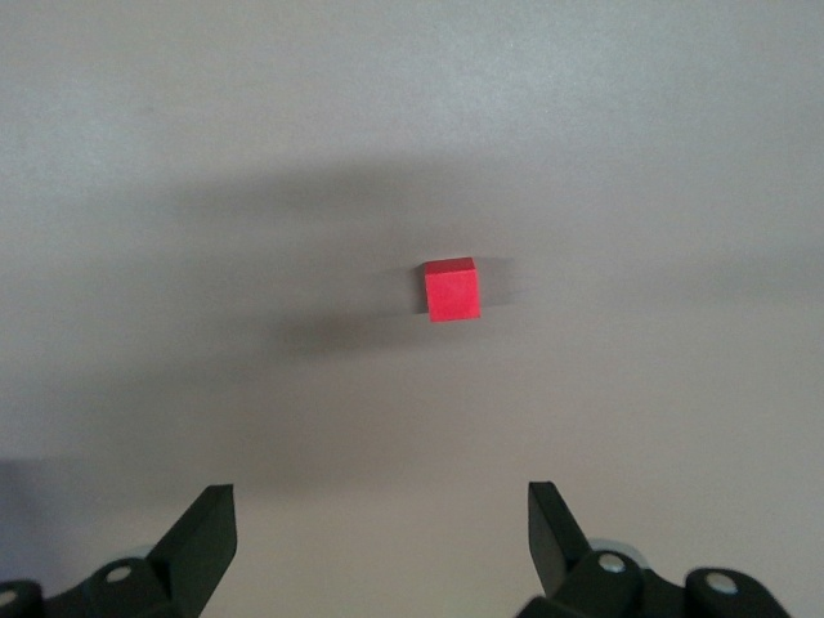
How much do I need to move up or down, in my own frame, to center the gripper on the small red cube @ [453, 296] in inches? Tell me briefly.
Roughly 1.9 inches up.

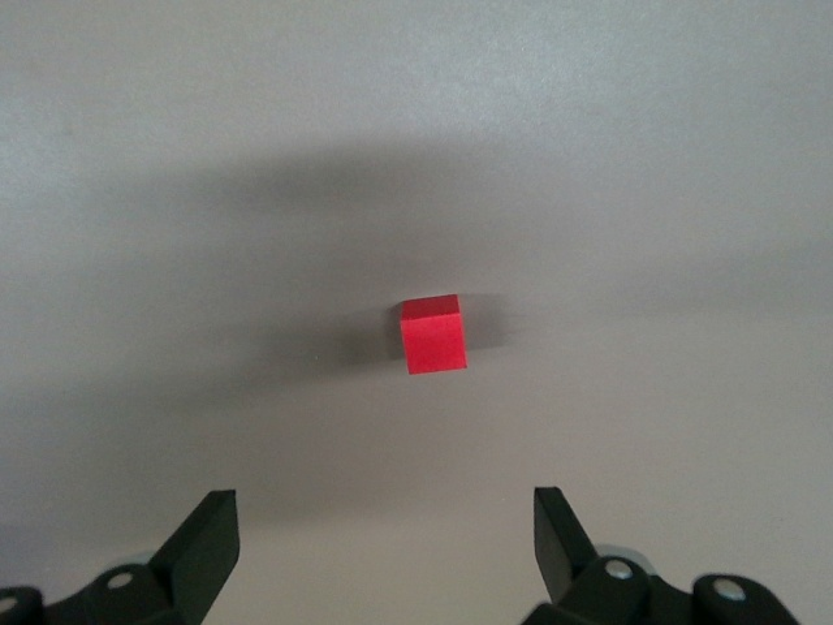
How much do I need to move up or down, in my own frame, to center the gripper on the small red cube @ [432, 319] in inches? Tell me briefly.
Roughly 1.7 inches up.

